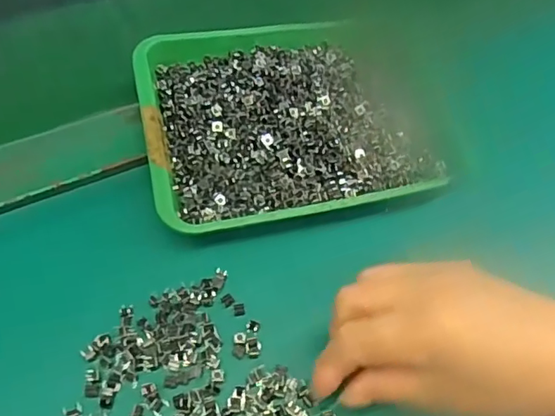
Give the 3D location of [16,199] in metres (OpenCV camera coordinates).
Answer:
(-0.167, -0.005, 0.349)

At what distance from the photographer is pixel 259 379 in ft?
0.934

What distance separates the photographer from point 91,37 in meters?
0.460

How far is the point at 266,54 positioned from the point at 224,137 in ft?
0.273

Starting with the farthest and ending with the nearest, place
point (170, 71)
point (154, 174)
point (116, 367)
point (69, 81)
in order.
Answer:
1. point (69, 81)
2. point (170, 71)
3. point (154, 174)
4. point (116, 367)

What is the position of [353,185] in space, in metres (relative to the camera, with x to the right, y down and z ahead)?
(0.050, -0.015, 0.348)

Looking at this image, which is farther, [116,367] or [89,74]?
[89,74]

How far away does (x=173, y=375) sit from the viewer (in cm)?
28.7

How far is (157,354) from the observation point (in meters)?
0.292

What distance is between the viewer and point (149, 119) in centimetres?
35.8

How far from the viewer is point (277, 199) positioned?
0.340 m

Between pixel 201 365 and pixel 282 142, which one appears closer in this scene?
pixel 201 365

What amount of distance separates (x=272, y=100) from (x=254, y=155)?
4.9 cm

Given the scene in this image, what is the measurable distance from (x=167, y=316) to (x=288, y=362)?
2.93 inches

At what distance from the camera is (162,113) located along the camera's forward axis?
378 mm

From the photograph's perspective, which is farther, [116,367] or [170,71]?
[170,71]

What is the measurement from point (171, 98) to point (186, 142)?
40 mm

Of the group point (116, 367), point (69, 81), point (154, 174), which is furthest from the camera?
point (69, 81)

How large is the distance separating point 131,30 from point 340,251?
0.282m

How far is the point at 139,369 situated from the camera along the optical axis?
289mm

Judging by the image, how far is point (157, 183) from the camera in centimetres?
33.6

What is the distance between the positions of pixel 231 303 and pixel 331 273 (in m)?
0.064

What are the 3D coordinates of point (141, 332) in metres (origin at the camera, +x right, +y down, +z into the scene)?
(-0.076, 0.070, 0.300)
